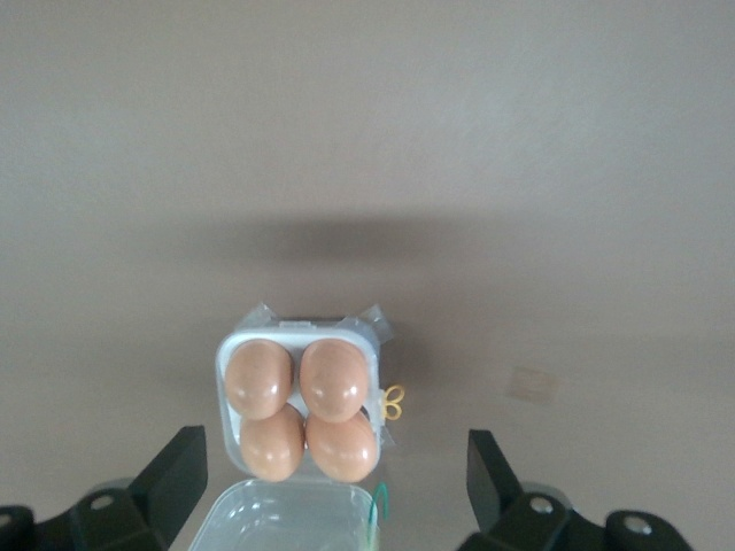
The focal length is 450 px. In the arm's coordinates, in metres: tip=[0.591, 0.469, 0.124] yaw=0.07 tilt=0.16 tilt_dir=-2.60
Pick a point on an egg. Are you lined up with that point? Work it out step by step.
Egg: pixel (258, 373)
Going straight down, the gripper lands at: (381, 329)
Error right in the picture ≈ -0.065 m
Error up in the picture ≈ -0.013 m
Picture right, in the arm's axes = (cos(yaw), sin(yaw)) = (cos(0.07), sin(0.07)) = (0.998, 0.070)
Picture up, in the arm's axes = (-sin(yaw), cos(yaw)) = (-0.070, 0.998)
Move = error right × picture right + error up × picture up = -0.065 × (0.998, 0.070) + (-0.013) × (-0.070, 0.998) = (-0.064, -0.018) m
Target = tip + move = (0.591, 0.469) + (-0.064, -0.018) = (0.527, 0.451) m
Distance to move = √((-0.064)² + (-0.018)²) = 0.066 m
Lined up (within 0.02 m)? 0.066 ≥ 0.02, so no
